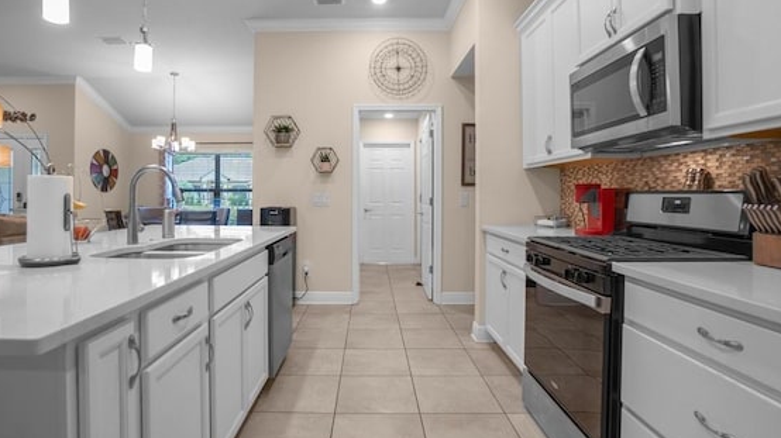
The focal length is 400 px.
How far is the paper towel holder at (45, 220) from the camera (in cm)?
126.4
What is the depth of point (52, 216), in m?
1.243
